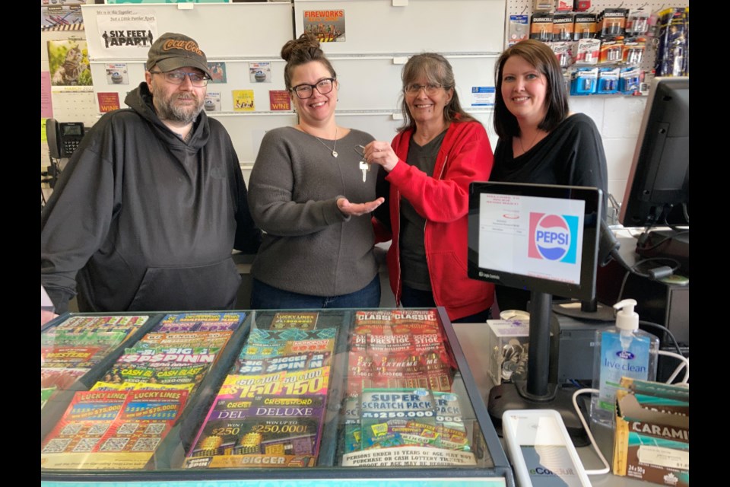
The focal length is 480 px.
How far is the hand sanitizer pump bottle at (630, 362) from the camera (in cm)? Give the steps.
Edges: (622, 299), (612, 425)
Real size ≈ 28.0 cm
Size in pixels = √((622 - 612)² + (425 - 299)²) = 126 px
Distance = focal length · real size / size in pixels = 480 · 28.0 / 126 = 106.7 cm
